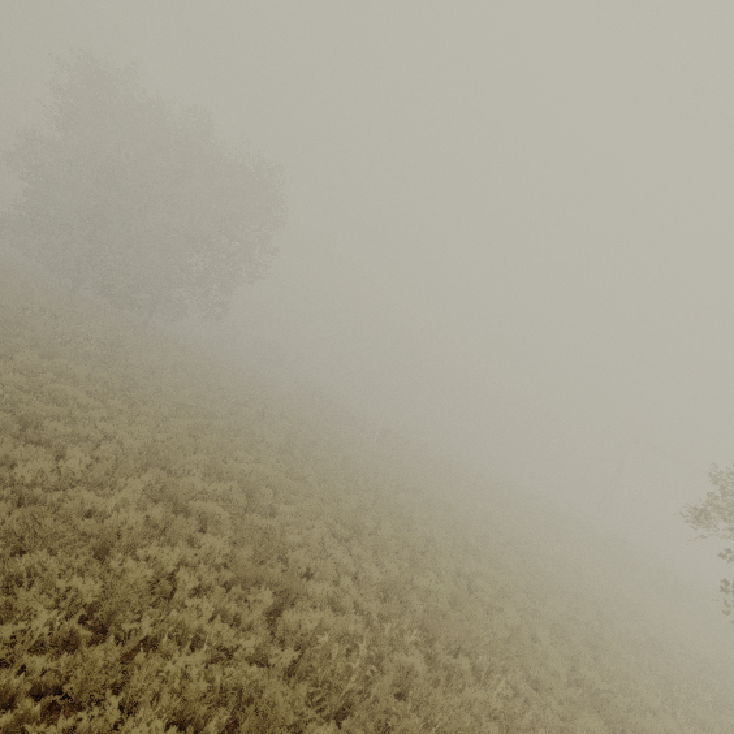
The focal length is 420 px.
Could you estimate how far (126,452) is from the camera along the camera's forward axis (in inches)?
405

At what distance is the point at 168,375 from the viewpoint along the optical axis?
2110 cm

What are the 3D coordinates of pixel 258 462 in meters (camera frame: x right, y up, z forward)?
(-4.02, -3.60, 15.27)

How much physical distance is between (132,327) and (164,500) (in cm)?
2614

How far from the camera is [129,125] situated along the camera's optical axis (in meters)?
32.4

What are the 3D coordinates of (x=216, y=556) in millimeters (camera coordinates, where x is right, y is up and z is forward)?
(-2815, -3574, 7638)

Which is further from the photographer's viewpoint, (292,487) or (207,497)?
(292,487)

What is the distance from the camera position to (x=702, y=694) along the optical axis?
11749mm

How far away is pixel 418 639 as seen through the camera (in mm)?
7754

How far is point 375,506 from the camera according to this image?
15474 mm

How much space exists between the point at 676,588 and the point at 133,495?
104ft

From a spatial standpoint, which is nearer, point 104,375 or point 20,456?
point 20,456

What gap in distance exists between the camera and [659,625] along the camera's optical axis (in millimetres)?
17894

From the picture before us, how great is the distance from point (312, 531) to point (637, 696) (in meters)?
9.19

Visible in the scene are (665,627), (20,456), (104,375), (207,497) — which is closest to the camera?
(20,456)

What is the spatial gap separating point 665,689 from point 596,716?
5.16 metres

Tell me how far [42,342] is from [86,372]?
11.4ft

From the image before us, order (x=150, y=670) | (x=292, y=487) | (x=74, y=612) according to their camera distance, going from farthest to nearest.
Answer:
(x=292, y=487) > (x=74, y=612) > (x=150, y=670)

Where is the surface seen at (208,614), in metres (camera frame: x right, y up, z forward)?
(-2.37, -3.74, 6.08)

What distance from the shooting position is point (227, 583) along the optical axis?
778 centimetres
